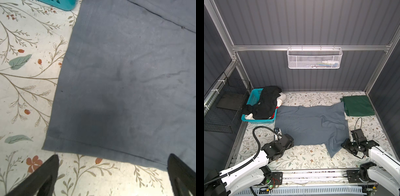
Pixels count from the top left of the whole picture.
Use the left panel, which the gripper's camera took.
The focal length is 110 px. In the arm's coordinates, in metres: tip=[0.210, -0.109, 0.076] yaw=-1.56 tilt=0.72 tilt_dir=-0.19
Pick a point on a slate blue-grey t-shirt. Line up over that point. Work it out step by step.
Slate blue-grey t-shirt: pixel (151, 85)
Where the gripper would land: (103, 148)
Gap right in the image: about 0.080 m
Gap up in the image: about 0.091 m
Image right, in the arm's axes = (cos(yaw), sin(yaw)) = (cos(-1.56), sin(-1.56)) = (0.011, -1.000)
Image up, in the arm's axes = (-sin(yaw), cos(yaw)) = (1.000, 0.011)
Move = gap right * image right + gap up * image up = 0.080 * (0.011, -1.000) + 0.091 * (1.000, 0.011) = (0.092, -0.079) m
Goal = tip + move = (0.210, -0.109) + (0.092, -0.079) = (0.302, -0.188) m
Distance to move = sqrt(0.092^2 + (-0.079)^2) = 0.121 m
Lined up to begin with (within 0.02 m)? 0.121 >= 0.02, so no
